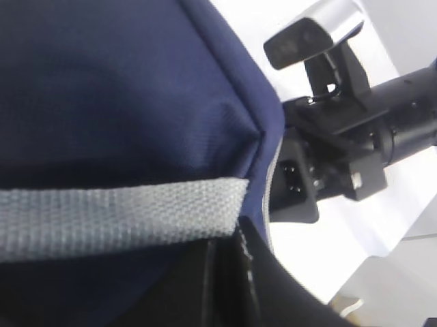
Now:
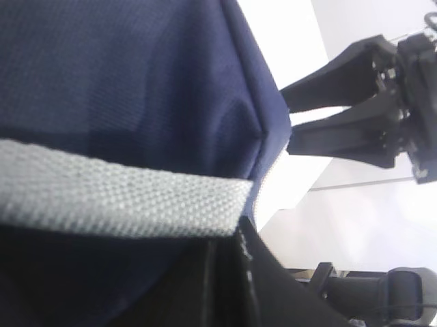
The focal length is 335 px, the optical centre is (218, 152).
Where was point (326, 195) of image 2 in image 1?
[430, 246]
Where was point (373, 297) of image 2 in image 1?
out of view
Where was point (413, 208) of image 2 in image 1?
out of view
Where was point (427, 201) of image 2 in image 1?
out of view
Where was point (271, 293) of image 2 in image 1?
on the gripper
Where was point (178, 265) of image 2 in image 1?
on the gripper
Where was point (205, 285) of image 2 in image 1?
on the gripper
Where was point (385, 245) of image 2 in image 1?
out of view
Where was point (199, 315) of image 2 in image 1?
on the gripper
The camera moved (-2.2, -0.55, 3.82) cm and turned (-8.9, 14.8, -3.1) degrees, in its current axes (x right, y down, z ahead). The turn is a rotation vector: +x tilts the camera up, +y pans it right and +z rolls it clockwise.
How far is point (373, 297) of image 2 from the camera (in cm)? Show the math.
Match in image 1: out of view, so can't triangulate
Estimated depth: about 57.2 cm
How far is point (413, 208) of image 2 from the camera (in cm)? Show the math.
Match in image 1: out of view, so can't triangulate
Estimated depth: about 97.0 cm
